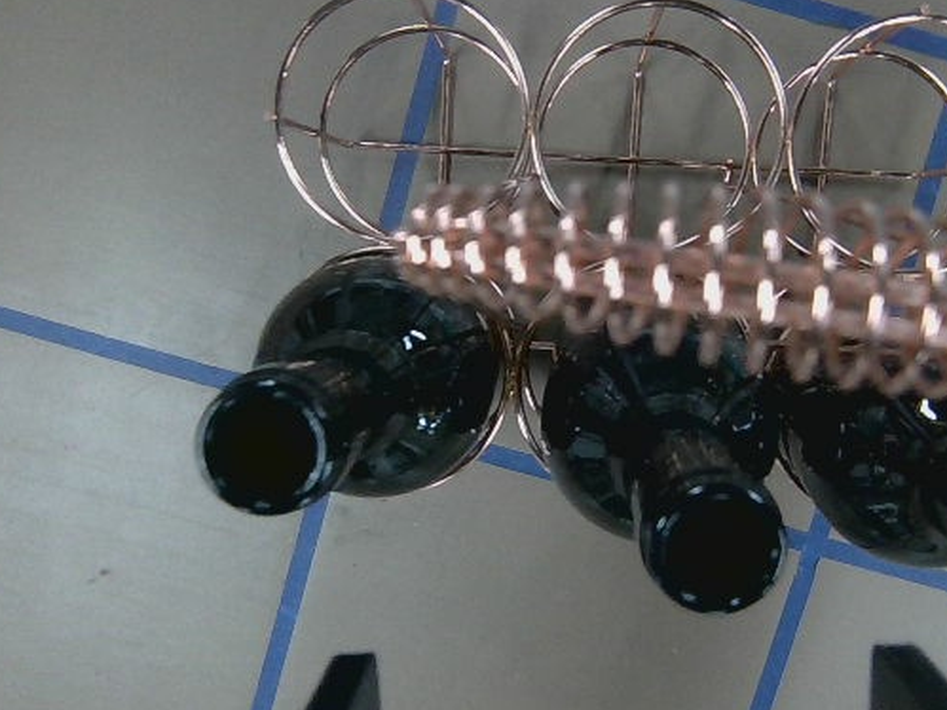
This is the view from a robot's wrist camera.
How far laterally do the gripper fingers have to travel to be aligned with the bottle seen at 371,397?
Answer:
About 0.054 m left, I think.
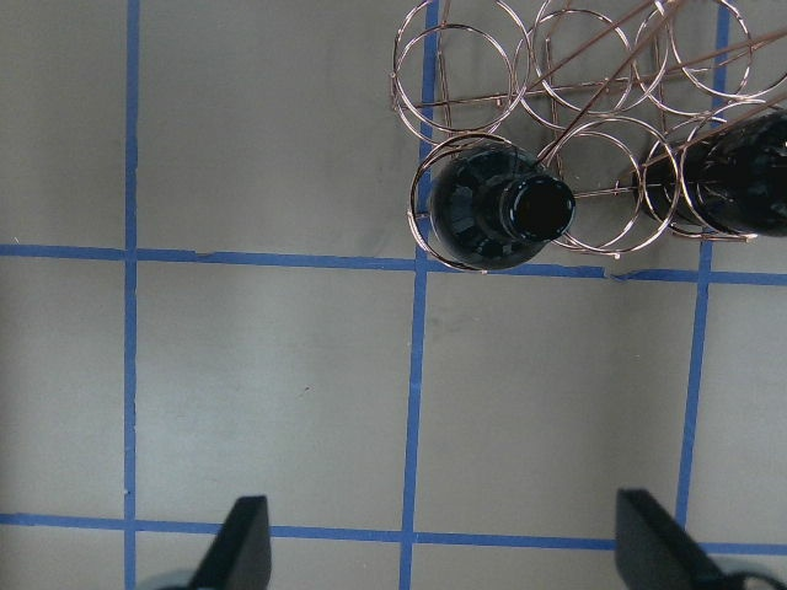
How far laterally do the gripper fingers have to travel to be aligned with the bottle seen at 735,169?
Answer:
About 0.181 m right, I think.
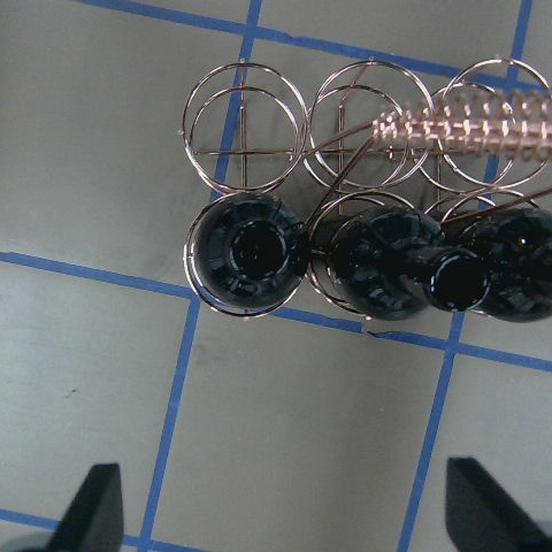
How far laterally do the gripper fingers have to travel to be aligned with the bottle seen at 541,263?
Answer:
About 0.149 m right, I think.
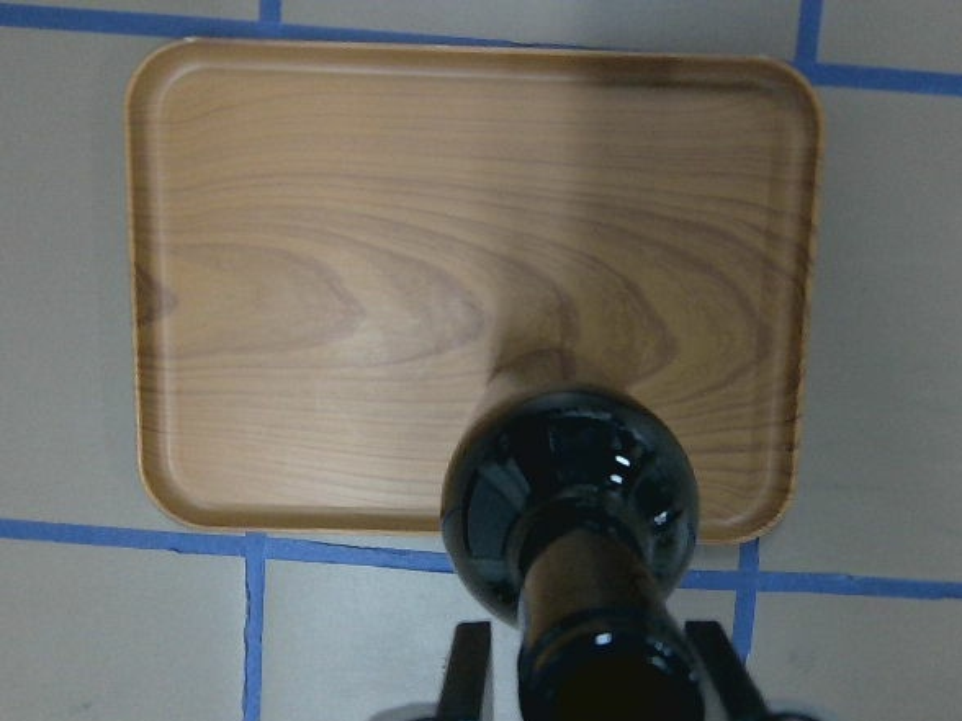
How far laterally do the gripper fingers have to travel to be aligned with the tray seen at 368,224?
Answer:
About 0.086 m left, I think.
